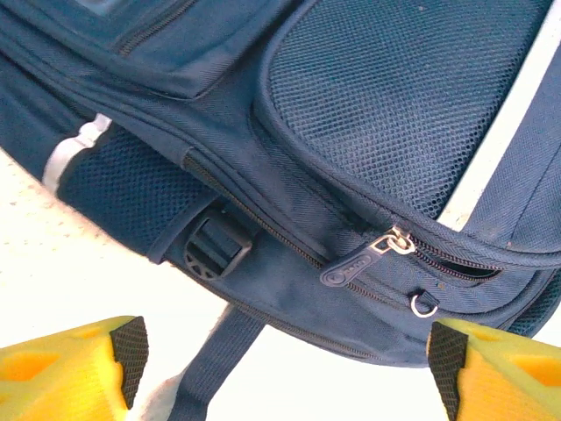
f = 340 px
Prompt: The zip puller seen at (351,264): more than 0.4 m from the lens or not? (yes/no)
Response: No.

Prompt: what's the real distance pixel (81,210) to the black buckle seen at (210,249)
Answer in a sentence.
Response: The direct distance between pixel (81,210) and the black buckle seen at (210,249) works out to 0.083 m.

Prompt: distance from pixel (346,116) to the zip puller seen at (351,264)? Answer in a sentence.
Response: The distance of pixel (346,116) from the zip puller seen at (351,264) is about 0.064 m.

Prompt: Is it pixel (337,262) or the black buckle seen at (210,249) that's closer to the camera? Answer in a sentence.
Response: When pixel (337,262) and the black buckle seen at (210,249) are compared by distance to the camera, the closer is pixel (337,262).

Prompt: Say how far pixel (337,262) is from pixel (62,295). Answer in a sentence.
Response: The vector from pixel (337,262) to pixel (62,295) has a length of 0.171 m.

